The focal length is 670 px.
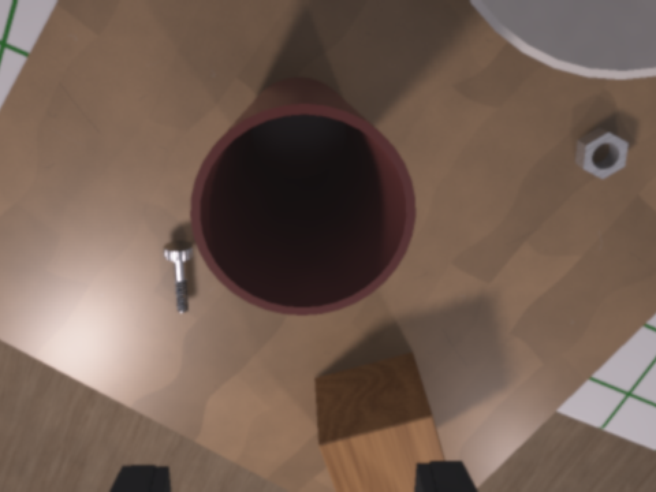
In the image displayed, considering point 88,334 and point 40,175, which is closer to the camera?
point 40,175

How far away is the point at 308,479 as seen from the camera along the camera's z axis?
39.1 cm

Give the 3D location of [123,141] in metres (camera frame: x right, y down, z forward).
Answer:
(-0.095, -0.048, 0.306)

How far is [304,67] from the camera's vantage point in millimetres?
297

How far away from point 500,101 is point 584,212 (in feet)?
0.24

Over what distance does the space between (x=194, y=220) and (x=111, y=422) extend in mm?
1072

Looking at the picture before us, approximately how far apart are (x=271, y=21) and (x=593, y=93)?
5.92 inches

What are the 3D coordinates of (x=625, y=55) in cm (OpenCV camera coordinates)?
(11.4, -7.3, 26.0)

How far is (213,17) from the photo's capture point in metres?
0.29

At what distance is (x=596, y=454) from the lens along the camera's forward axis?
1.25 metres

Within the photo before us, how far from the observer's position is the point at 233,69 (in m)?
0.30

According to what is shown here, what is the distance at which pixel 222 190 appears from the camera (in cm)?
23.7

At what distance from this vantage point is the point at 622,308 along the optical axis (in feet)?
1.17

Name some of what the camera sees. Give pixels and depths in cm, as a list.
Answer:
- cup (302,202): 28.9 cm
- bolt (179,269): 32.2 cm
- block (376,425): 31.4 cm
- nut (610,161): 31.7 cm

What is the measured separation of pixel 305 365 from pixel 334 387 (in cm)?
2.1

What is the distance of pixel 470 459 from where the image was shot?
392 mm
